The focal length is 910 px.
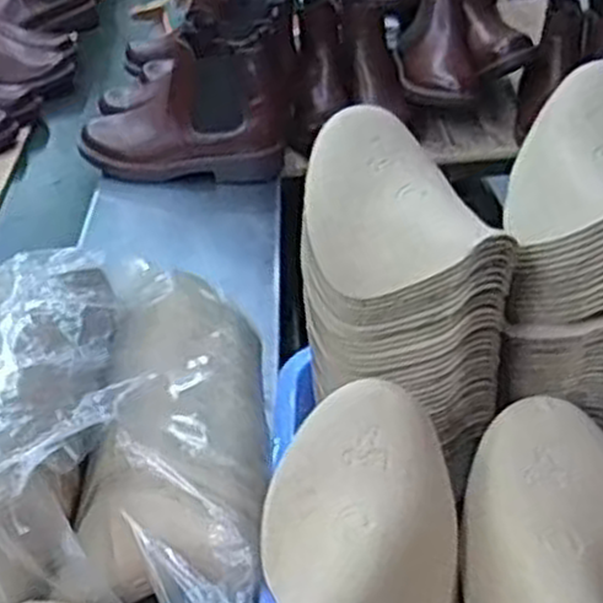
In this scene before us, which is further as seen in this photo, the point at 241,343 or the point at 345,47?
the point at 345,47

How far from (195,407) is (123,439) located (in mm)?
71

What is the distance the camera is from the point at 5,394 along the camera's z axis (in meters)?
0.585

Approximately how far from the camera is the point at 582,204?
49.8 cm

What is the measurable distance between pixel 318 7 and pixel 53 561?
970 millimetres

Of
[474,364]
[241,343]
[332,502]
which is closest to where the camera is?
[332,502]

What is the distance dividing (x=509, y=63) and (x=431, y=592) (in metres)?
0.938

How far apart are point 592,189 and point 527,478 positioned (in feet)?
0.527

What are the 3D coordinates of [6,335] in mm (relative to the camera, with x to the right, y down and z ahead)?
(-208, 24, 636)

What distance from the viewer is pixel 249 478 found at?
0.594m

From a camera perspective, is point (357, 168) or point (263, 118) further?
point (263, 118)

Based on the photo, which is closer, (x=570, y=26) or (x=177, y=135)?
(x=177, y=135)

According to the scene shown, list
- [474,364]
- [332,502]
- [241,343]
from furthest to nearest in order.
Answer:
[241,343] → [474,364] → [332,502]

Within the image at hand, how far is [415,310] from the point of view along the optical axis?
0.529m

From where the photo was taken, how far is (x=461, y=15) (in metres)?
1.303

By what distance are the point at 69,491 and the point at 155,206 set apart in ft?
1.868

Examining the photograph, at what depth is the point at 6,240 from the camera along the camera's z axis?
108.1cm

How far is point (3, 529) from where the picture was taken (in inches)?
20.52

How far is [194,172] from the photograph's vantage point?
1.111m

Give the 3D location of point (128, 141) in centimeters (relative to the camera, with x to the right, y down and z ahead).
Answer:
(-20.8, -19.1, 109.7)

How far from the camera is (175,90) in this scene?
1.089 m

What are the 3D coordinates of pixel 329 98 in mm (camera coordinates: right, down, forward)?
(39, -284, 1297)

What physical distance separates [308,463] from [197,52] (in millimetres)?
708
